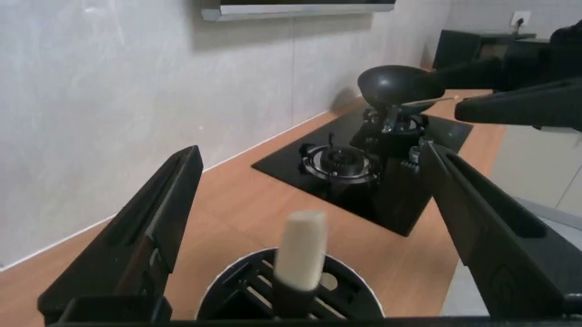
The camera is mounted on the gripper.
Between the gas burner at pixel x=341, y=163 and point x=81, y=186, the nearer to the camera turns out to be point x=81, y=186.
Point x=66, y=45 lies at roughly 19 inches from the camera.
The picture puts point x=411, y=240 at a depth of 26 inches.
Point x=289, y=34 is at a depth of 36 inches.
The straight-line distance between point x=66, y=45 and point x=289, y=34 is 24 inches.
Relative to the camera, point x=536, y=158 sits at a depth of 63 inches.
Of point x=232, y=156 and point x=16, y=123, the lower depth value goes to point x=16, y=123.
